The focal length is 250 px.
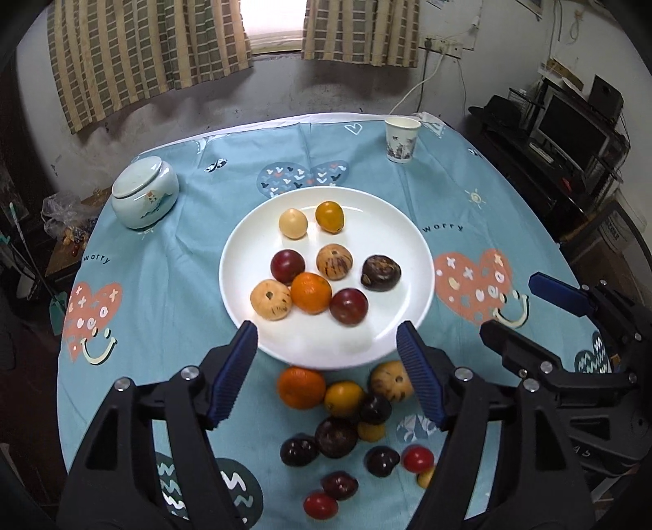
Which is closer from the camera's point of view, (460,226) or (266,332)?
(266,332)

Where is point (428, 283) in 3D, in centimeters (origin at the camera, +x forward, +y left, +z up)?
(27.0, -11.8, -2.9)

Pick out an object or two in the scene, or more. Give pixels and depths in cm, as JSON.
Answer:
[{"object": "lidded ceramic jar", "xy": [145, 192], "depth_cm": 31.0}, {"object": "dark brown fruit", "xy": [380, 272], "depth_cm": 27.7}, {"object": "paper cup", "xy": [401, 140], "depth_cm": 41.9}, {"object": "blue patterned cloth", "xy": [469, 228], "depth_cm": 35.6}, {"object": "white plate", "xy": [391, 228], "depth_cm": 33.4}]

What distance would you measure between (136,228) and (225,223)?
0.176 metres

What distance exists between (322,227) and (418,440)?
0.286 metres

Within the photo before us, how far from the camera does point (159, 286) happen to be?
28.6 cm

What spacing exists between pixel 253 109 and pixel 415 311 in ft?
3.343

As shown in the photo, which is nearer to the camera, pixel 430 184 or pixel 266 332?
pixel 266 332

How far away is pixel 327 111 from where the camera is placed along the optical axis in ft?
3.203

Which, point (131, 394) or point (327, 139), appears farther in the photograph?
point (327, 139)

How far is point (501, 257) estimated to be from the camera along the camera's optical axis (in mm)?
327

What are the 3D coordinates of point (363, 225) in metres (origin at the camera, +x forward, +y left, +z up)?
(0.347, -0.052, 0.047)

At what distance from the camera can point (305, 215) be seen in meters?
0.326

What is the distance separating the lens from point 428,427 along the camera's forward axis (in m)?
0.204

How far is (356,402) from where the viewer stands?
200 millimetres

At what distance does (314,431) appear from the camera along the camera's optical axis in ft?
0.670

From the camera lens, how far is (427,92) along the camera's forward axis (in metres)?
0.924

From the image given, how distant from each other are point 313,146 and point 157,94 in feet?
2.325
